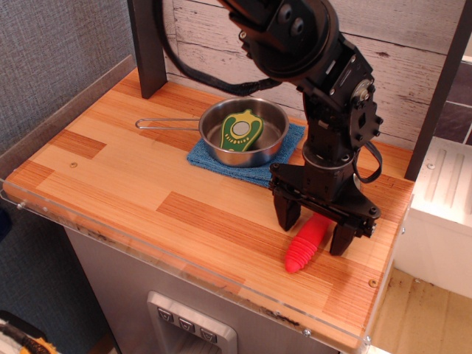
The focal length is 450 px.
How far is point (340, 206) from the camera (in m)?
0.366
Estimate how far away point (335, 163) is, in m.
0.335
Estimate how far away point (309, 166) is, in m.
0.343
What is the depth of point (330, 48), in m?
0.226
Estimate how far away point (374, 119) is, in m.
0.321
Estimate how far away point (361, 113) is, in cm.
30.1
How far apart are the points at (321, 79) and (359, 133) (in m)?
0.070
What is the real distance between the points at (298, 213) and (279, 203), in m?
0.043
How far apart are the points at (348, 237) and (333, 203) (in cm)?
3.3
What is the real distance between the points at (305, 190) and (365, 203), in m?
0.049
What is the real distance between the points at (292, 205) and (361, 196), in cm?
7.0
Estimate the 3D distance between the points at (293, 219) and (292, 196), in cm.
4.0
